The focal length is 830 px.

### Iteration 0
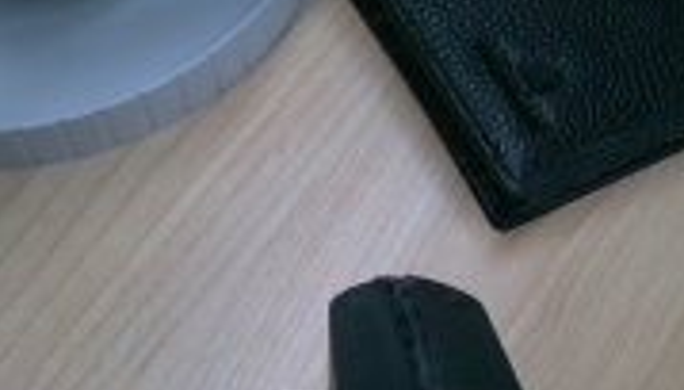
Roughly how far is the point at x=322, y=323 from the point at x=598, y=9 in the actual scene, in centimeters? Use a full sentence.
Between the point at x=322, y=323 and the point at x=598, y=9, the distance is 10.6 cm.

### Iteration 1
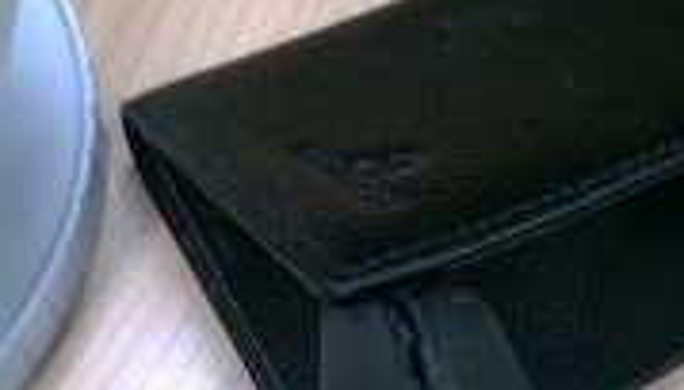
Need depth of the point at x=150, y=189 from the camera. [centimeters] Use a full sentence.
The distance from the camera to the point at x=150, y=189 is 17.2 cm.

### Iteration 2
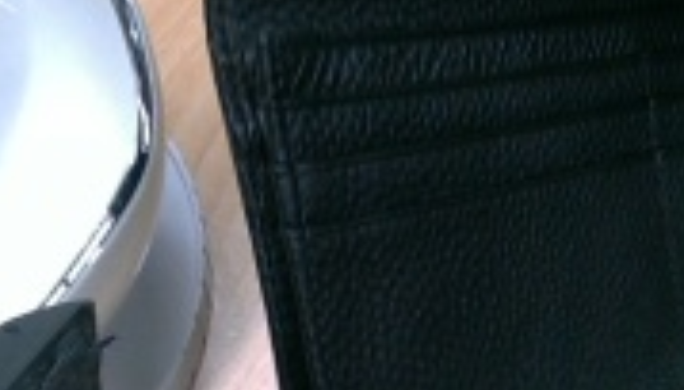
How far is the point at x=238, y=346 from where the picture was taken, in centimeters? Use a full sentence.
In camera coordinates, the point at x=238, y=346 has a depth of 21.9 cm.
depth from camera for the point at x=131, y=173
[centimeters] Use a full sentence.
Seen from the camera, the point at x=131, y=173 lies at a depth of 16.4 cm.
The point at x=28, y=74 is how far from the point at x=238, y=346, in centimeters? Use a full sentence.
A straight line from the point at x=238, y=346 to the point at x=28, y=74 would be 9.0 cm long.
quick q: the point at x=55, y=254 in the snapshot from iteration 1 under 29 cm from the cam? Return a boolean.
True
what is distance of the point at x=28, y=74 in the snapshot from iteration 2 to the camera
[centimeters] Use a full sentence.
The distance from the camera to the point at x=28, y=74 in the snapshot from iteration 2 is 22.1 cm.

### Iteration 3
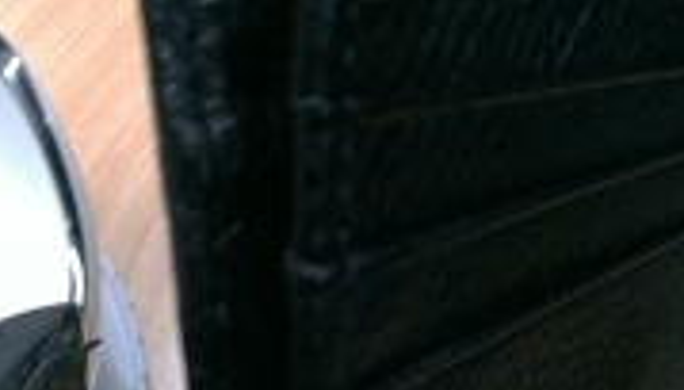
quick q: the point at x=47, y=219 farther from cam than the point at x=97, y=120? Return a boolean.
False
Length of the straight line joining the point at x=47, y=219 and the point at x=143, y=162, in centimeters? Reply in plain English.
Straight-line distance, the point at x=47, y=219 to the point at x=143, y=162: 9.8 cm.
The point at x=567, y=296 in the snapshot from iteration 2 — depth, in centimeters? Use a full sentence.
The camera sees the point at x=567, y=296 in the snapshot from iteration 2 at a depth of 17.3 cm.
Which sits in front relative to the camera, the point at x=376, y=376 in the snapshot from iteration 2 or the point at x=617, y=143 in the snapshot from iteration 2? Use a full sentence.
In the comparison between the point at x=376, y=376 in the snapshot from iteration 2 and the point at x=617, y=143 in the snapshot from iteration 2, the closer to the camera is the point at x=376, y=376 in the snapshot from iteration 2.

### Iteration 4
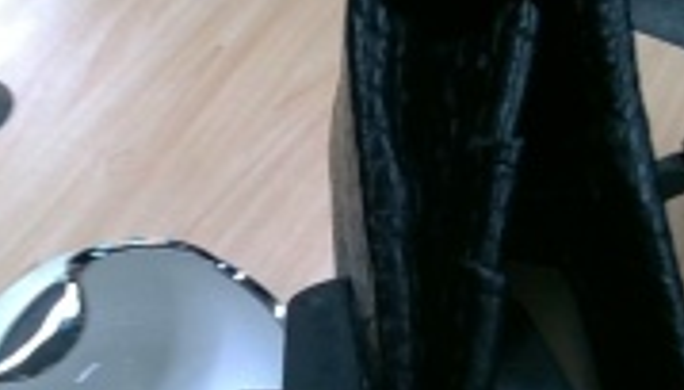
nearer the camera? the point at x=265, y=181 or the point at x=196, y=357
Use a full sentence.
Of the point at x=265, y=181 and the point at x=196, y=357, nearest the camera position is the point at x=196, y=357.

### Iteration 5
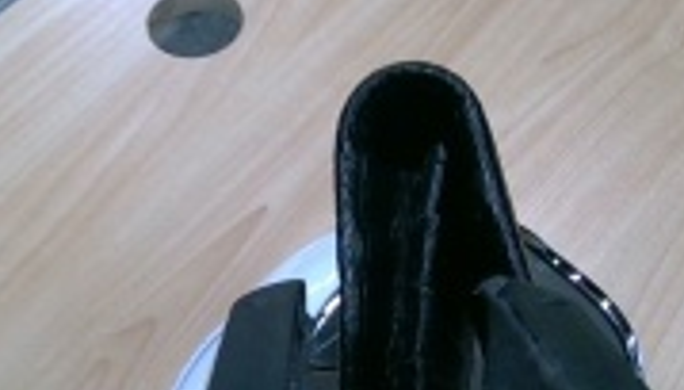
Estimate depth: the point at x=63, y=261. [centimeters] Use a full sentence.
The point at x=63, y=261 sits 35.9 cm from the camera.
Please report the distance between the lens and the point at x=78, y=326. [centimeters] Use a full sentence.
The point at x=78, y=326 appears at a camera distance of 34.2 cm.
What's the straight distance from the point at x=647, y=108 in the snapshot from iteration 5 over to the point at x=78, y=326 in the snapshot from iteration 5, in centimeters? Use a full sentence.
Going straight from the point at x=647, y=108 in the snapshot from iteration 5 to the point at x=78, y=326 in the snapshot from iteration 5 covers 28.1 cm.
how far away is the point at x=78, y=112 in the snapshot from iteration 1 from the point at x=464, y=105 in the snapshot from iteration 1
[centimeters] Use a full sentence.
As the crow flies, the point at x=464, y=105 in the snapshot from iteration 1 to the point at x=78, y=112 in the snapshot from iteration 1 is 8.0 cm.
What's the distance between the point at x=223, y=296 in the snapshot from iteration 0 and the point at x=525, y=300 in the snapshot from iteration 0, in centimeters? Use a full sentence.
The direct distance between the point at x=223, y=296 in the snapshot from iteration 0 and the point at x=525, y=300 in the snapshot from iteration 0 works out to 7.0 cm.
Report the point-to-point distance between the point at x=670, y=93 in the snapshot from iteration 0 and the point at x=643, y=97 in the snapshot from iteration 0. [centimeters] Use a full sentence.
The distance from the point at x=670, y=93 in the snapshot from iteration 0 to the point at x=643, y=97 in the snapshot from iteration 0 is 0.7 cm.
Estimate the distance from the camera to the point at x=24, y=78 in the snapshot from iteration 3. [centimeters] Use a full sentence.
The camera is separated from the point at x=24, y=78 in the snapshot from iteration 3 by 14.9 cm.
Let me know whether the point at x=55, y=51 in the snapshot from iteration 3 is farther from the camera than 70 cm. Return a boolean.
False
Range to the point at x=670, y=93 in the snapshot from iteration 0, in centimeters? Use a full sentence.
Judging by eye, the point at x=670, y=93 in the snapshot from iteration 0 is 20.7 cm from the camera.
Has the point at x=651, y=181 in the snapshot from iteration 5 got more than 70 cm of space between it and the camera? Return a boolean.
False
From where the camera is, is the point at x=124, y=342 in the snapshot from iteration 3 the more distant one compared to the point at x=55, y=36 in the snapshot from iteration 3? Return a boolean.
False
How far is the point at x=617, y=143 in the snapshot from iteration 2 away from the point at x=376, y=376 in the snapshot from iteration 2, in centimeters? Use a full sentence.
From the point at x=617, y=143 in the snapshot from iteration 2 to the point at x=376, y=376 in the snapshot from iteration 2 it is 7.8 cm.
